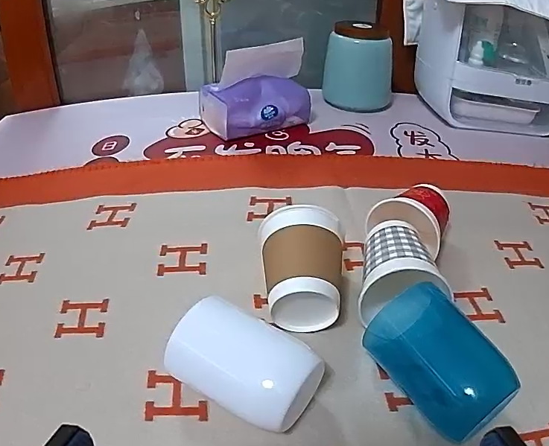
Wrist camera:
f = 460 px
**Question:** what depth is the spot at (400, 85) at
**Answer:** 31.8 inches

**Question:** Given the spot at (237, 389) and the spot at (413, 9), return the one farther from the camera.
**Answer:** the spot at (413, 9)

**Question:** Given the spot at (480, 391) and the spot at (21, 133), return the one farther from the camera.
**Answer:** the spot at (21, 133)

